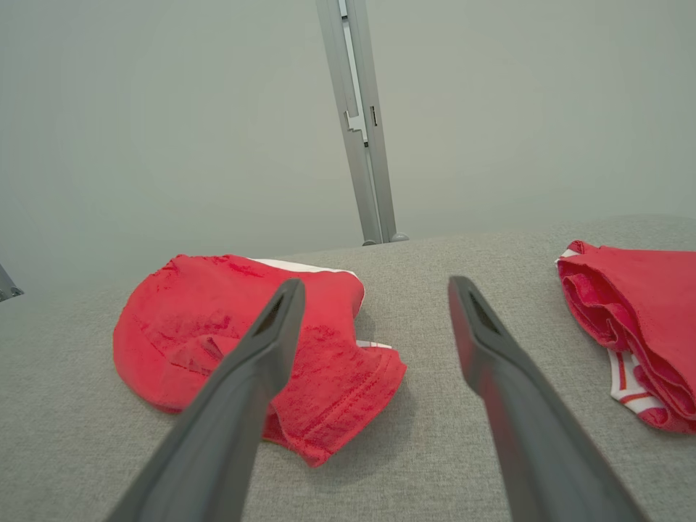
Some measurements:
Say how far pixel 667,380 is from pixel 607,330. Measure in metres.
0.056 metres.
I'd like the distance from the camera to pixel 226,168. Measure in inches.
29.4 inches.
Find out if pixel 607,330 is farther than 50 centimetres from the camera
No.
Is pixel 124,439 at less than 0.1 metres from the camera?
No.
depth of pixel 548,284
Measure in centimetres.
31.4 centimetres.
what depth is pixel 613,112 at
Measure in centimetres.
60.7 centimetres.
